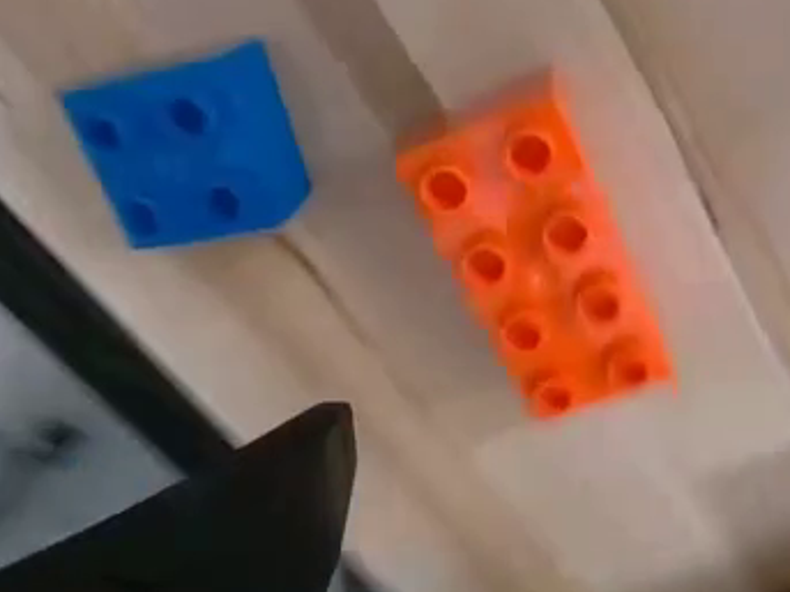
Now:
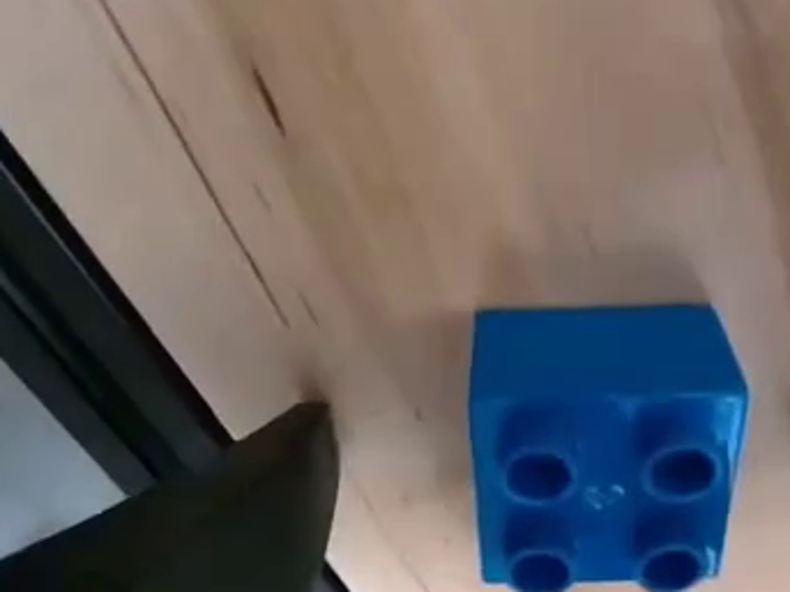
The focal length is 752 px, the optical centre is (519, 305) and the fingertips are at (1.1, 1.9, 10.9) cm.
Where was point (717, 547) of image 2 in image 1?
[257, 178]
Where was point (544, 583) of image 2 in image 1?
[143, 225]
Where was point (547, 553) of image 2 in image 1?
[131, 200]
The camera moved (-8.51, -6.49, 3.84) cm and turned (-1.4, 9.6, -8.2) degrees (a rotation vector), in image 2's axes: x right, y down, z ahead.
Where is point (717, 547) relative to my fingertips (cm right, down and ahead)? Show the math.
Match in image 1: (257, 178)
Lens distortion: small
Without the rotation = (257, 178) rotated by (1.4, -9.6, 8.2) degrees = (129, 100)
Parallax in x = 129 - 717 = -588 px
Pixels from centre = 129 - 519 = -390 px
Depth = (focal length * move right - pixels from centre * move ahead) / parallax = (752 * (-8.51) - (-390) * 3.84) / (-588) = (-6399.52 - (-1497.6)) / (-588) = -4901.92 / (-588) = 8.3 cm
Right of the camera = (x - centre x) * depth / focal length = (717 - 519) * 8.3 / 752 = 2.2 cm
Down from the camera = (y - centre y) * depth / focal length = (547 - 305) * 8.3 / 752 = 2.7 cm
From the fingertips = (right, down, depth) - fingertips = (2.2, 2.7, 8.3) - (1.1, 1.9, 10.9) = (1.1, 0.8, -2.6) cm
If I closed now, would that point be between the fingertips? maybe
